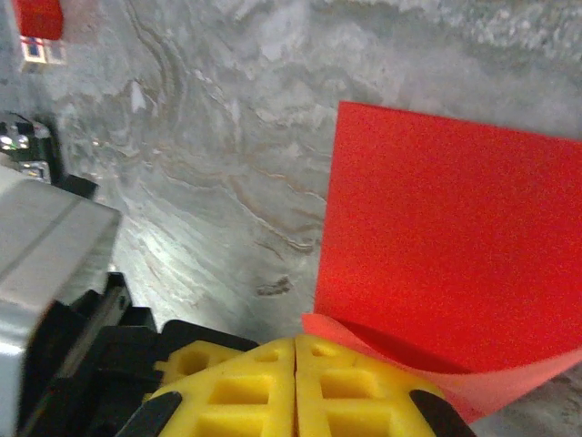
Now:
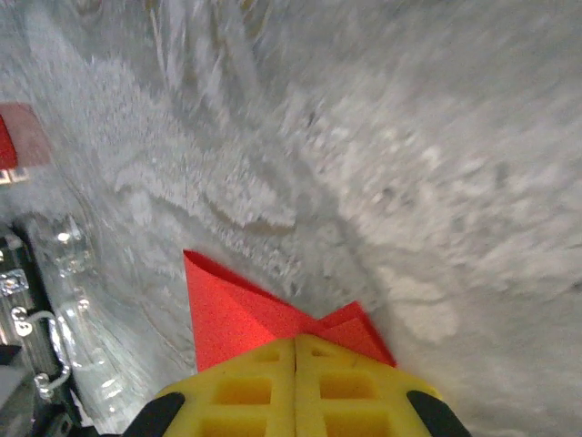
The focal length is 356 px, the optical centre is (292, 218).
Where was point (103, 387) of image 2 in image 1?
hidden
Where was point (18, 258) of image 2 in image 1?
[44, 149]
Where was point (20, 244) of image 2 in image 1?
[48, 134]
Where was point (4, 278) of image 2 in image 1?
[26, 167]
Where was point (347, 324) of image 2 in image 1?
moved
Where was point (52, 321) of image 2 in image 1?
hidden
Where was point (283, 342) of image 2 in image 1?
on the gripper
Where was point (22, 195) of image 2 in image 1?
[58, 78]
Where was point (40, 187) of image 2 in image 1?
[92, 56]
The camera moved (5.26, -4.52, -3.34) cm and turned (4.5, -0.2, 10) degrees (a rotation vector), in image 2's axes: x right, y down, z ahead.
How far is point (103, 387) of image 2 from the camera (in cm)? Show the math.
In image 1: hidden, so can't triangulate
Depth by eye ≈ 33.9 cm
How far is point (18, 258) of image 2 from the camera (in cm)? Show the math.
In image 1: (44, 149)
Lens distortion: small
Corrected for the turn = (44, 149) rotated by (-4.5, 0.2, -10) degrees = (42, 221)
Parallax in y = 221 − 258 = -37 px
Pixels from centre = 221 − 218 = 3 px
Depth = (focal length × move down − pixels from centre × move ahead) ÷ parallax = (356 × (-4.52) − 3 × (-3.34)) ÷ (-37) = (-1609.12 − (-10.02)) ÷ (-37) = -1599.1 ÷ (-37) = 43.2 cm
